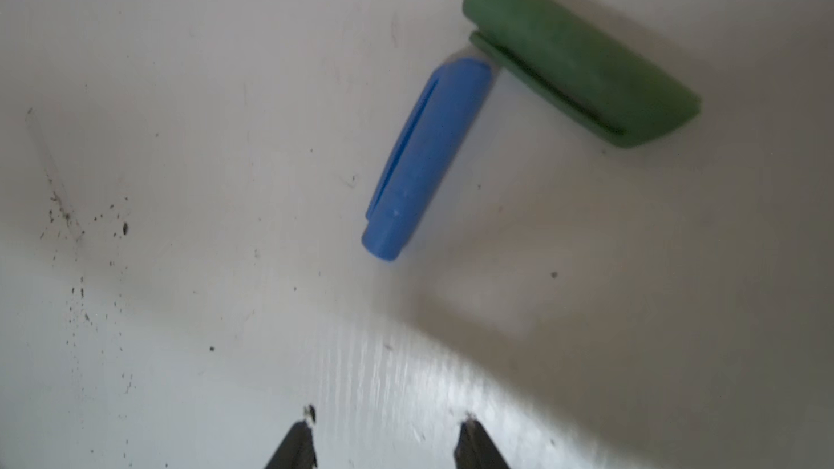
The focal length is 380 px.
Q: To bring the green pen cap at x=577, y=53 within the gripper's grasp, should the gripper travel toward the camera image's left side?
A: No
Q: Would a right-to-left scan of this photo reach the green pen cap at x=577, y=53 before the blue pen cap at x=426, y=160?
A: Yes
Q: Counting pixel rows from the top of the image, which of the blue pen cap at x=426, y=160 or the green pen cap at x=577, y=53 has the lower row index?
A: The green pen cap
